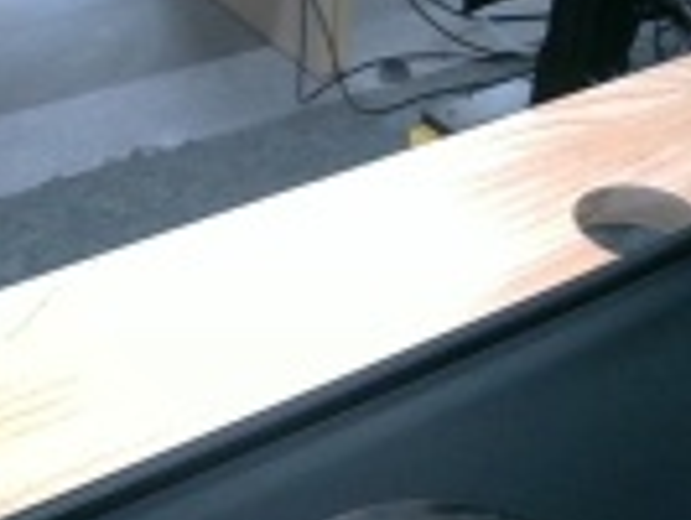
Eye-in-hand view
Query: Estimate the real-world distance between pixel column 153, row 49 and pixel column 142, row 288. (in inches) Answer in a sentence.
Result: The direct distance between pixel column 153, row 49 and pixel column 142, row 288 works out to 65.8 in.
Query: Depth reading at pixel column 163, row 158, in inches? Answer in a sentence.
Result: By my estimate, pixel column 163, row 158 is 66.7 in from the camera.
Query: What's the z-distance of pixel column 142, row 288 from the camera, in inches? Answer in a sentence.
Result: The estimated depth of pixel column 142, row 288 from the camera is 14.7 in.
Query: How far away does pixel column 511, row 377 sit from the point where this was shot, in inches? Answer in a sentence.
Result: The z-distance from the camera to pixel column 511, row 377 is 12.9 in.
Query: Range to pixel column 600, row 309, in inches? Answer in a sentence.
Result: From the lens, pixel column 600, row 309 is about 13.9 in away.
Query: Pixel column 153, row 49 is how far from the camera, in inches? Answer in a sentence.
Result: Along the camera's viewing axis, pixel column 153, row 49 is 78.0 in out.
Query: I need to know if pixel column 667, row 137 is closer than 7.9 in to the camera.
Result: Nope.
